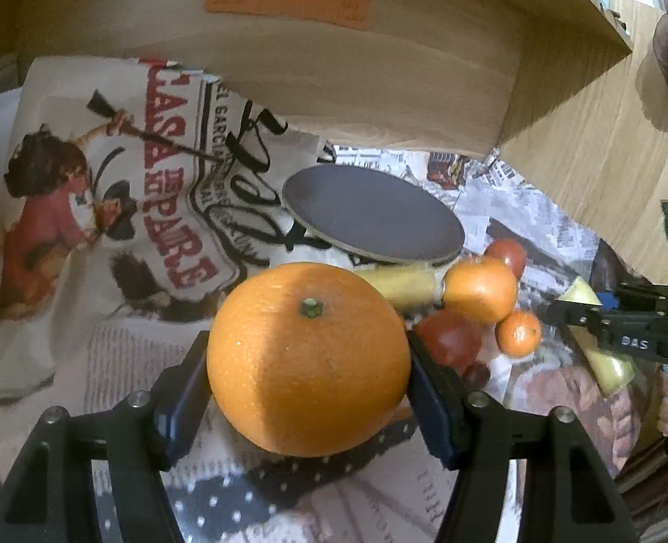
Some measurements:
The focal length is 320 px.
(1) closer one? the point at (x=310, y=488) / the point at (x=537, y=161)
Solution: the point at (x=310, y=488)
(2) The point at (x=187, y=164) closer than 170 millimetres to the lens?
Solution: no
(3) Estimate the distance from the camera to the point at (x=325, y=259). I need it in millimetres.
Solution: about 270 millimetres
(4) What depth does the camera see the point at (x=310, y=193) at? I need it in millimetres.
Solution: about 334 millimetres
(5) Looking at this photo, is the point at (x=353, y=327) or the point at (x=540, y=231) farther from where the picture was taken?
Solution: the point at (x=540, y=231)
